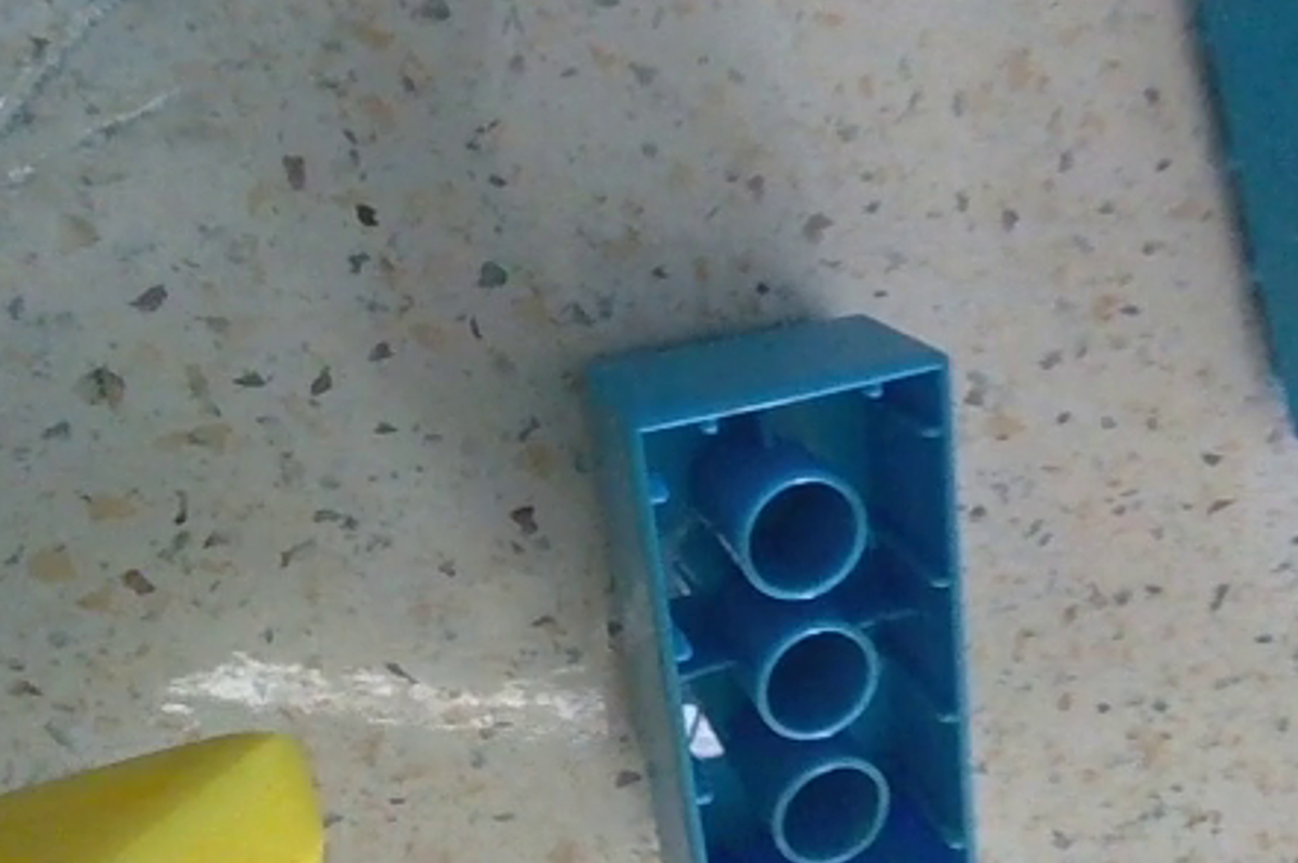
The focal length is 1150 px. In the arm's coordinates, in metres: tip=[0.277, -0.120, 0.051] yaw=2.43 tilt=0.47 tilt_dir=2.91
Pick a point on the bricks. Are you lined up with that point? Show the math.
Bricks: at (803, 691)
Where the gripper would land: (731, 671)
Error right in the image ≈ 0.007 m
Error up in the image ≈ -0.004 m
Image right, in the arm's axes = (cos(yaw), sin(yaw)) = (cos(2.43), sin(2.43)) = (-0.757, 0.653)
Image up, in the arm's axes = (-sin(yaw), cos(yaw)) = (-0.653, -0.757)
Move = error right × image right + error up × image up = 0.007 × (-0.757, 0.653) + (-0.004) × (-0.653, -0.757) = (-0.003, 0.008) m
Goal = tip + move = (0.277, -0.120) + (-0.003, 0.008) = (0.274, -0.112) m
Distance to move = √((-0.003)² + 0.008²) = 0.009 m
Lined up (within 0.02 m)? 0.009 < 0.02, so yes
